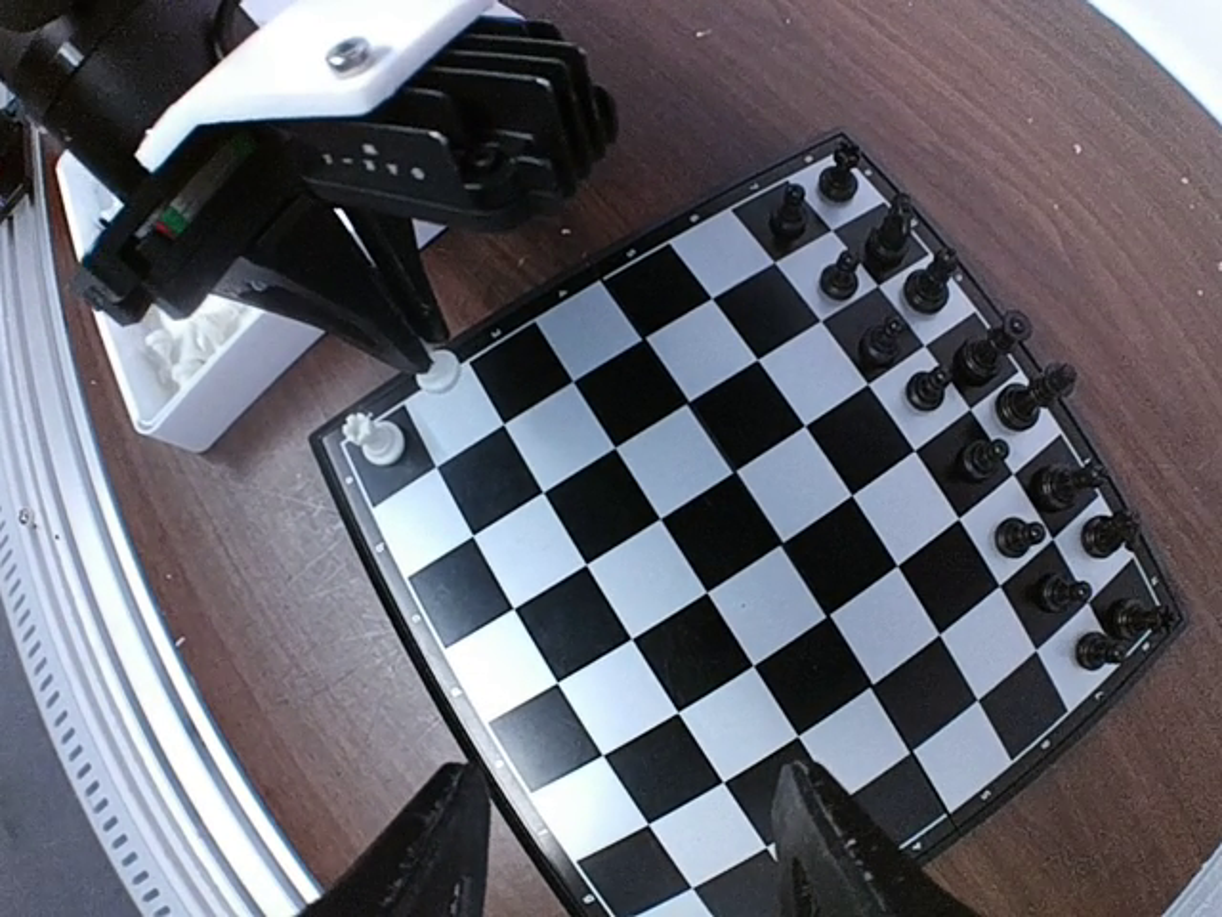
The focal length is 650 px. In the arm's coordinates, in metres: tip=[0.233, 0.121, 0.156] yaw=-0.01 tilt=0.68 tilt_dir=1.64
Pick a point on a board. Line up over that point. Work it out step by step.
Board: at (680, 558)
Where the gripper would land: (656, 702)
Gap right in the image ≈ 0.009 m
Gap up in the image ≈ 0.052 m
Image right, in the arm's axes = (cos(yaw), sin(yaw)) = (cos(-0.01), sin(-0.01)) = (1.000, -0.010)
Image up, in the arm's axes = (-sin(yaw), cos(yaw)) = (0.010, 1.000)
Move = gap right · image right + gap up · image up = 0.009 · (1.000, -0.010) + 0.052 · (0.010, 1.000) = (0.010, 0.052) m
Goal = tip + move = (0.233, 0.121) + (0.010, 0.052) = (0.243, 0.173) m
Distance to move = √(0.010² + 0.052²) = 0.053 m
Lined up before the move (within 0.02 m)? 0.053 ≥ 0.02, so no
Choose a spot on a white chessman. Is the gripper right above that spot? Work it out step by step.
White chessman: at (379, 440)
Where the gripper would land: (656, 702)
Gap right in the image ≈ -0.104 m
Gap up in the image ≈ 0.098 m
Image right, in the arm's axes = (cos(yaw), sin(yaw)) = (cos(-0.01), sin(-0.01)) = (1.000, -0.010)
Image up, in the arm's axes = (-sin(yaw), cos(yaw)) = (0.010, 1.000)
Move = gap right · image right + gap up · image up = -0.104 · (1.000, -0.010) + 0.098 · (0.010, 1.000) = (-0.103, 0.099) m
Goal = tip + move = (0.233, 0.121) + (-0.103, 0.099) = (0.130, 0.220) m
Distance to move = √((-0.103)² + 0.099²) = 0.143 m
Lined up (within 0.02 m)? 0.143 ≥ 0.02, so no
